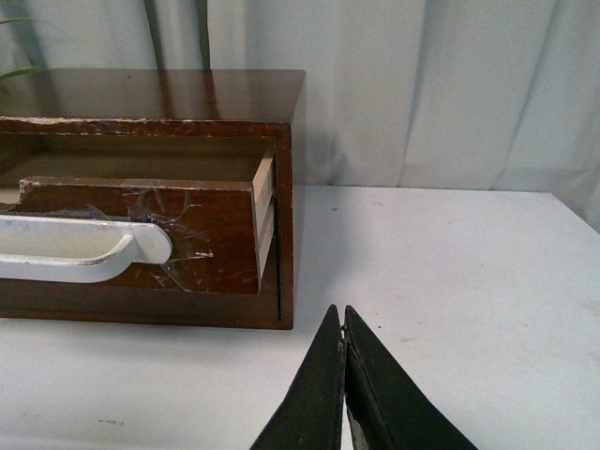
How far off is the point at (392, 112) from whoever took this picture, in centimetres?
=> The point at (392, 112) sits about 58.0 centimeters away.
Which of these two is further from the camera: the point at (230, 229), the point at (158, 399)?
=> The point at (158, 399) is further.
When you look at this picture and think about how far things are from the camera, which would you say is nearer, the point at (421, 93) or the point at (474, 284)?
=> The nearer one is the point at (474, 284).
